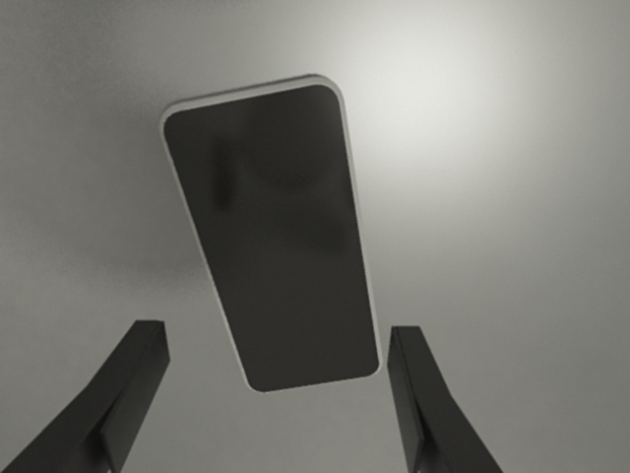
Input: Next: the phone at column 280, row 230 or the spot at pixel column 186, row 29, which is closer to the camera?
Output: spot at pixel column 186, row 29
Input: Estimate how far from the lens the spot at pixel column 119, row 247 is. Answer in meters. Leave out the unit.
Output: 0.191
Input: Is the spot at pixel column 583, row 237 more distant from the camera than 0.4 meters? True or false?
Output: False.
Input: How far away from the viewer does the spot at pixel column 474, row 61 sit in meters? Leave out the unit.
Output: 0.160
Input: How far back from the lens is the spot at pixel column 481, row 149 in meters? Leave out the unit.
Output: 0.175
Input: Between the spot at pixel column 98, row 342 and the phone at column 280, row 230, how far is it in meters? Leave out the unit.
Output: 0.113
